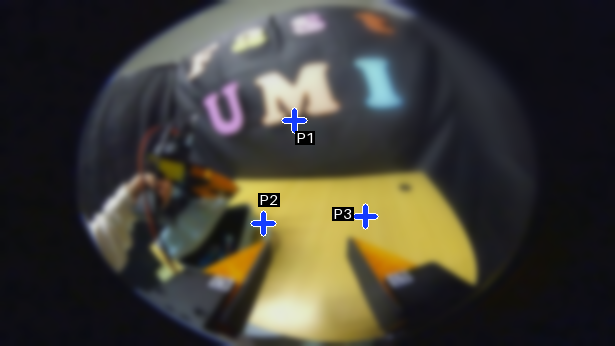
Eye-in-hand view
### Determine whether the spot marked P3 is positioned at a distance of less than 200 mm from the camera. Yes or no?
no

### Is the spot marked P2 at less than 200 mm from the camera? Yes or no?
no

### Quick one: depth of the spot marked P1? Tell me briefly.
Looks like 720 mm.

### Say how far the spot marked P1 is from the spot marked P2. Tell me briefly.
Looks like 558 mm.

